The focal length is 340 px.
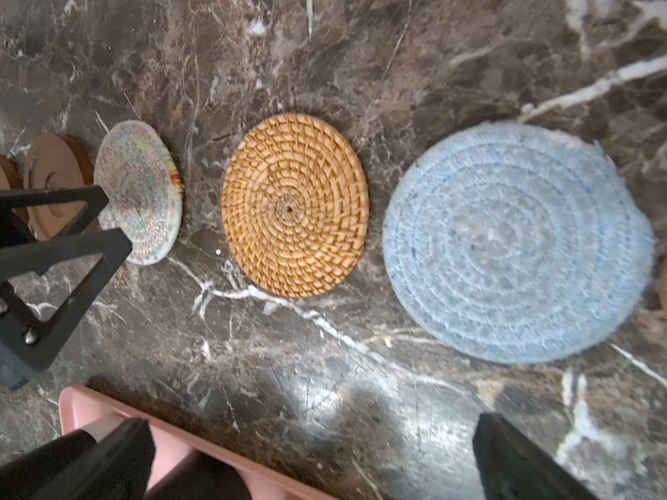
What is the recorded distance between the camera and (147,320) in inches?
11.40

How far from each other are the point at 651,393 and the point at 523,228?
0.08 m

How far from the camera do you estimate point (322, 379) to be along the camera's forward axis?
222mm

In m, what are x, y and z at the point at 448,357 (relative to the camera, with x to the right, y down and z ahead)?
(0.061, 0.053, 0.186)

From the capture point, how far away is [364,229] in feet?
0.62

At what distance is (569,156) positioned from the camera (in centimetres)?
14.5

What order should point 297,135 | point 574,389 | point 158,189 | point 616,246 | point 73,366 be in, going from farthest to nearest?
point 73,366, point 158,189, point 297,135, point 574,389, point 616,246

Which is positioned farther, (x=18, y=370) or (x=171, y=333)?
(x=171, y=333)

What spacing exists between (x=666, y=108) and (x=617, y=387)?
0.11 meters

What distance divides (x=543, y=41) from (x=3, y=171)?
483 millimetres

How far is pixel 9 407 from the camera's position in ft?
1.46

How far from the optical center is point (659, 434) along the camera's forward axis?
0.504 ft

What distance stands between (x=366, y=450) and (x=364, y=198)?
146mm

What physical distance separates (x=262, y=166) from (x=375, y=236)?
82 mm

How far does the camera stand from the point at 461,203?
0.17 metres

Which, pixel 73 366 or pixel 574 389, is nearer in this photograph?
pixel 574 389

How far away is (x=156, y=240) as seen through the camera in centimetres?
25.6

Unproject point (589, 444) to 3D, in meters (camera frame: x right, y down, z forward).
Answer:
(0.117, 0.084, 0.165)

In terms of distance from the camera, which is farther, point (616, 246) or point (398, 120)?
point (398, 120)

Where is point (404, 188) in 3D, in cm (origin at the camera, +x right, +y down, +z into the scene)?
(3.6, -3.0, 17.5)

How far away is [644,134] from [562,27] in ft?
0.17

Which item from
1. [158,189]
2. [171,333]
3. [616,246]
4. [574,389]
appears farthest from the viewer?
[171,333]

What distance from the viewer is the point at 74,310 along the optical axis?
0.18 metres
